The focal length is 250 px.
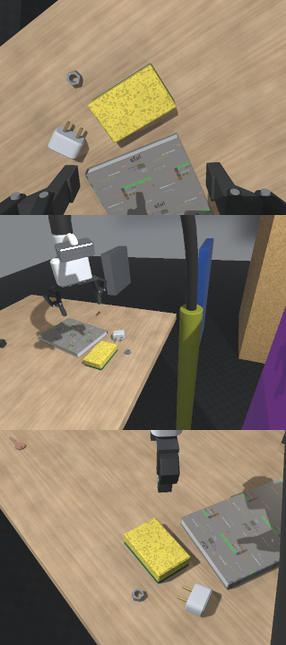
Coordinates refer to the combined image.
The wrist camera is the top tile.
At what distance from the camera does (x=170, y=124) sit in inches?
13.65

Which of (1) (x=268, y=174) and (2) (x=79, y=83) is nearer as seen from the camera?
(2) (x=79, y=83)

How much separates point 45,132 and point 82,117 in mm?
60

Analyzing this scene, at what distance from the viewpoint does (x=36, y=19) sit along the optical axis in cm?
31.2

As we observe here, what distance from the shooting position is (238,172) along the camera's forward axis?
365 millimetres

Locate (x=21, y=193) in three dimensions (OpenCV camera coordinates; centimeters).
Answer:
(-18.4, 12.9, 38.9)

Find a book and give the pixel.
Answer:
(150,184)

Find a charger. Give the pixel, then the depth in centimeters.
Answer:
[67, 141], 33.1 centimeters

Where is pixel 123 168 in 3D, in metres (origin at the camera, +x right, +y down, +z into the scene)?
(-0.027, 0.084, 0.350)

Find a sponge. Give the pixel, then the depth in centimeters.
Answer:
(132,103), 31.3 centimeters

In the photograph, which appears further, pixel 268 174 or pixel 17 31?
pixel 17 31

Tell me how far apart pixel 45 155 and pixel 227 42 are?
0.292 metres

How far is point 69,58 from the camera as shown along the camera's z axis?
325 mm

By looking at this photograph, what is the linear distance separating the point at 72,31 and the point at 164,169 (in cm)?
21.6

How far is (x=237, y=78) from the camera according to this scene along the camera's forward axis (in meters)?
0.324

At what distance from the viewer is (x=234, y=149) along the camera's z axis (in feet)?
1.162

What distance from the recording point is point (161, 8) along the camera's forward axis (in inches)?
11.91

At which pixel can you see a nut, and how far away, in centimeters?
(70, 79), 32.8 centimeters

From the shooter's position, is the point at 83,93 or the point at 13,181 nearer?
the point at 83,93

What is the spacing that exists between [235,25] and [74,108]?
23.0cm

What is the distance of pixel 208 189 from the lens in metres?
0.157
